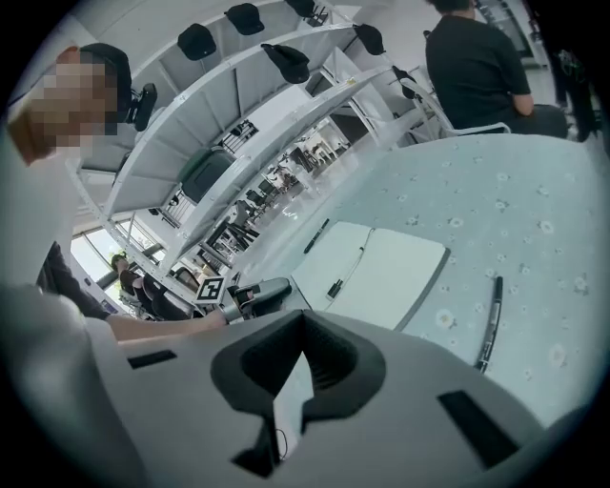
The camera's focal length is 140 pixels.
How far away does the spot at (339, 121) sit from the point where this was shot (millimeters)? It's roughly 3083 millimeters from the lens.
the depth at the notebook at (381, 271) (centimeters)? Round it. Its depth is about 21 centimeters.
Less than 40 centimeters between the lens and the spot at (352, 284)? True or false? true
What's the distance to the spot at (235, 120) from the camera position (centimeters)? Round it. The depth is 85 centimeters.
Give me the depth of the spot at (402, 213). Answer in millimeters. 264 millimeters or so.
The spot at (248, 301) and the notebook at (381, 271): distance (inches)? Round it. About 10 inches apart.
